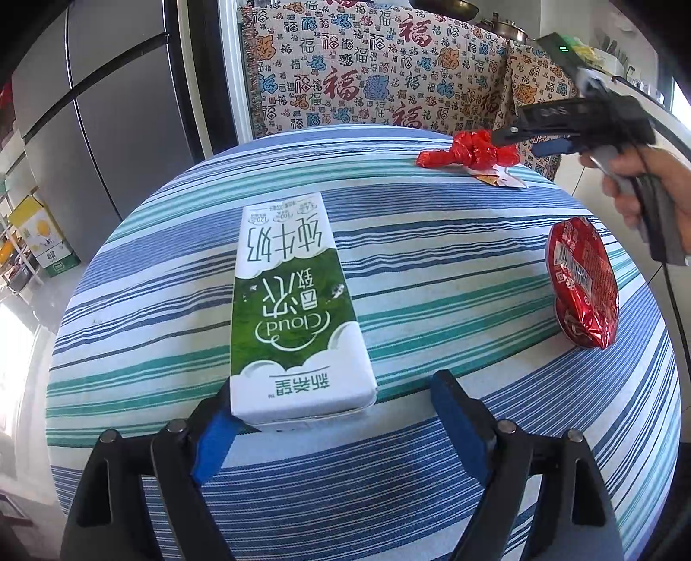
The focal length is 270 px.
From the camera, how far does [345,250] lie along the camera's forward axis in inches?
6.92

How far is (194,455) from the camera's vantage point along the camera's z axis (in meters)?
0.061

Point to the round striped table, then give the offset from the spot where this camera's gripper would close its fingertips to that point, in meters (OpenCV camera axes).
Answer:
(432,268), offset (0.062, -0.054, 0.037)

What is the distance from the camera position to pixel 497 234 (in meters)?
0.194

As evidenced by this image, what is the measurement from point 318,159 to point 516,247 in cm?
22.8

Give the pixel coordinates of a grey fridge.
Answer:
(108, 121)

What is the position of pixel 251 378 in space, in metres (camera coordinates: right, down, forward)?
(-0.032, 0.029, 0.088)

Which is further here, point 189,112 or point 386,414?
point 189,112

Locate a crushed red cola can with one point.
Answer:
[583,281]

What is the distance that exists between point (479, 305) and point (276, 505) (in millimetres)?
156

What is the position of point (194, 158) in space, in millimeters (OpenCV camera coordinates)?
(-479, -461, 690)

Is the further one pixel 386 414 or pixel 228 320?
pixel 228 320

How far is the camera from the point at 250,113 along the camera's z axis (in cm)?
66.5

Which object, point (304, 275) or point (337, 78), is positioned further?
point (337, 78)

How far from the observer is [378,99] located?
70.3 centimetres

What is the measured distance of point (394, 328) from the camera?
0.457 feet

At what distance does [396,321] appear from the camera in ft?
0.465

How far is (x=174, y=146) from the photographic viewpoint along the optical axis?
2.071 feet

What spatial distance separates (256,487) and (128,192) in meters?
1.068

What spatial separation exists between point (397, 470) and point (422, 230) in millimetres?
164
